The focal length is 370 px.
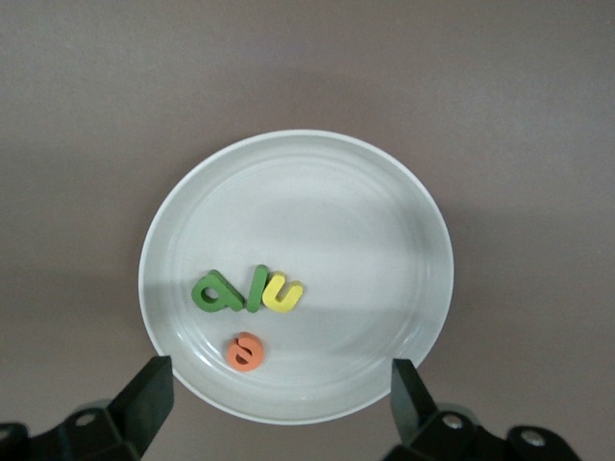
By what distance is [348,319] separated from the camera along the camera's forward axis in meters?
0.266

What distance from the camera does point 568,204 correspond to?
0.267m

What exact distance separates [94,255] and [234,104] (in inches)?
5.30

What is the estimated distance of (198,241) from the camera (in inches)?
9.38

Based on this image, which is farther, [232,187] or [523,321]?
[523,321]

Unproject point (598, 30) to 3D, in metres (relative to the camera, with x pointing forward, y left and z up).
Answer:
(0.239, -0.186, 0.131)

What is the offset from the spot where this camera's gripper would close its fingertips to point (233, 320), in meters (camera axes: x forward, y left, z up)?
(0.093, 0.042, -0.001)

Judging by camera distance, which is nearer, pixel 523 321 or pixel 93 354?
pixel 93 354

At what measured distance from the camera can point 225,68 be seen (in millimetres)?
222

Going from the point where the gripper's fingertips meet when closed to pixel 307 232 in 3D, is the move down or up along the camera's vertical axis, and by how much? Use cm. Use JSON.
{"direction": "up", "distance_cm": 5.9}

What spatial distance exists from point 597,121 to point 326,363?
25.4cm

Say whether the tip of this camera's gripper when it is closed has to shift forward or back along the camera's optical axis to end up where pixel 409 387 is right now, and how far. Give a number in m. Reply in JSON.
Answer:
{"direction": "back", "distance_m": 0.040}

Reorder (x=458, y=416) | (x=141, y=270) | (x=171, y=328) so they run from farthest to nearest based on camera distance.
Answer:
(x=171, y=328) > (x=141, y=270) > (x=458, y=416)

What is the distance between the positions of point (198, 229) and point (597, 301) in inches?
12.04

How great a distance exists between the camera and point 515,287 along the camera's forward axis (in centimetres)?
27.9

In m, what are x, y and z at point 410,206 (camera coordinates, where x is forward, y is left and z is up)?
(0.237, -0.064, 0.016)

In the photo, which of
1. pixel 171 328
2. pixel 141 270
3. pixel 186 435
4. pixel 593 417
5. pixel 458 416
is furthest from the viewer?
pixel 593 417

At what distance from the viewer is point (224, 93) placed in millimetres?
226

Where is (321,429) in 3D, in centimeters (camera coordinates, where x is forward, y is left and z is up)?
(29.2, -0.9, -15.6)

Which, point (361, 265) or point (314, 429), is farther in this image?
point (314, 429)

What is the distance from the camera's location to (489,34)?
0.764 ft

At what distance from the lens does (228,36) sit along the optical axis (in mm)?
219

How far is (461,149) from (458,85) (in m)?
0.041

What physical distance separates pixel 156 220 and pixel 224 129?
0.228ft

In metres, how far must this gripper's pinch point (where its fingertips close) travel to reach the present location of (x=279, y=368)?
0.112

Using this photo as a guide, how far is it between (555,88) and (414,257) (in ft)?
0.481

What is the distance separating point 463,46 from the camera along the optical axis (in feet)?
0.766
